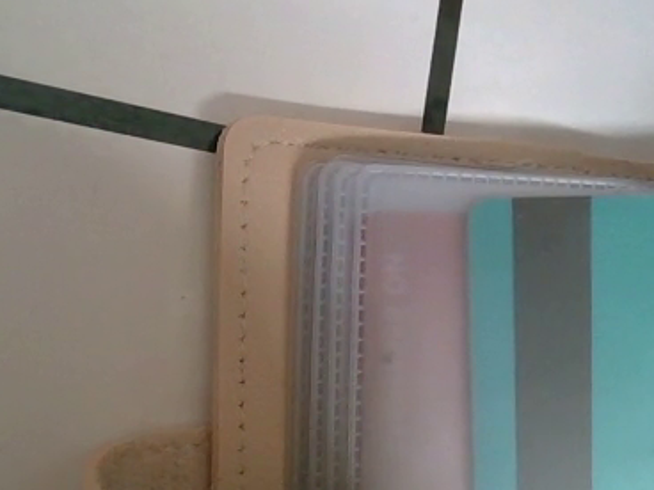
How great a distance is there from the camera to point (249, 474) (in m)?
0.093

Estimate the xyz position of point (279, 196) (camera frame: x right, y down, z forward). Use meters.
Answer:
(-0.006, -0.006, 0.096)

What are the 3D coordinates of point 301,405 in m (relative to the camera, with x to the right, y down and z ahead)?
(-0.003, 0.022, 0.093)

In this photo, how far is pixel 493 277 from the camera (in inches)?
3.79

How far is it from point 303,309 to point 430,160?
0.095 feet

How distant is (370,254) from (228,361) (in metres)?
0.024

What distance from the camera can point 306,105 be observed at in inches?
3.97

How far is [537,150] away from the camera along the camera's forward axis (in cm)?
11.3

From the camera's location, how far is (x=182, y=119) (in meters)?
0.095

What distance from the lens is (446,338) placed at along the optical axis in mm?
95

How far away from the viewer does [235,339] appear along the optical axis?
9.5cm

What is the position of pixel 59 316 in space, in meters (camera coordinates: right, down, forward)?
(-0.033, 0.009, 0.089)

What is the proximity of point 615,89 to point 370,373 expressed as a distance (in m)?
0.068

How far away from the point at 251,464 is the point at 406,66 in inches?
2.42

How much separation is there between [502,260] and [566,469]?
3.2cm

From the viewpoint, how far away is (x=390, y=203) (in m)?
0.095

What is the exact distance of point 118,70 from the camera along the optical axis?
9.2 centimetres

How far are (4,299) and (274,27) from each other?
50mm
